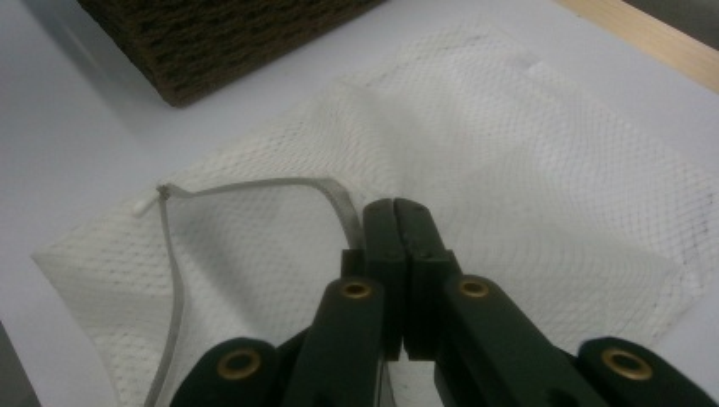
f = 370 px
Question: I'd like the distance from the camera to the spot at (x=475, y=292). Answer in metres.
Answer: 0.07 m

Question: How much distance separates the camera from the spot at (x=214, y=172)? Answer in metres.
Answer: 0.25 m

Question: Quick one: the spot at (x=411, y=373) or the spot at (x=229, y=29), which is farther out from the camera?
Answer: the spot at (x=229, y=29)

Question: Under 0.1 m from the camera, the spot at (x=585, y=223)?
Answer: no

Question: Give me the range from the camera to the spot at (x=77, y=248). Answer in metres.
Answer: 0.22 m

